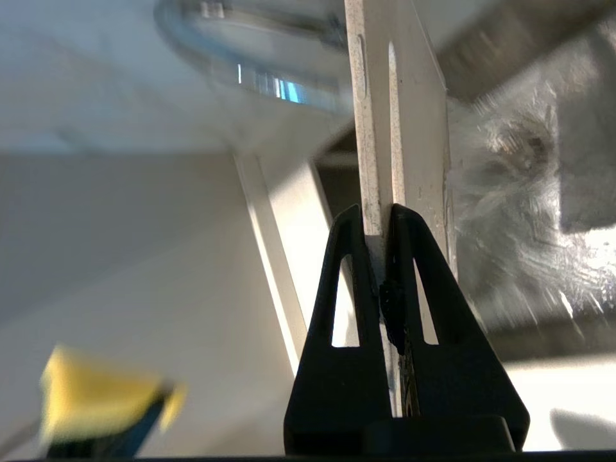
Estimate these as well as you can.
Q1. Tell me the depth offset from the spot at (19,129) to the spot at (294,220).
A. 274 mm
B. 404 mm
C. 594 mm
D. 187 mm
A1. D. 187 mm

Q2. depth from camera for the spot at (67,128)
A. 670 mm
B. 312 mm
A2. A. 670 mm

Q3. Which is closer to where the photo was taken from, the spot at (441,22) or the spot at (175,380)?
A. the spot at (441,22)
B. the spot at (175,380)
A3. A. the spot at (441,22)

Q4. Compute the norm of the vector from the spot at (19,129) to the spot at (441,22).
A. 3506 mm
B. 1097 mm
C. 613 mm
D. 1961 mm
A4. C. 613 mm

Q5. Find the depth of the spot at (470,114).
A. 1271 mm
B. 4385 mm
C. 2361 mm
D. 684 mm
A5. D. 684 mm

Q6. How far is it from the spot at (26,237) over to the spot at (67,128)?
A. 177 mm
B. 582 mm
C. 321 mm
A6. A. 177 mm

Q7. how far apart the spot at (294,220) and the spot at (470,114)
A. 377 mm
B. 652 mm
A7. A. 377 mm

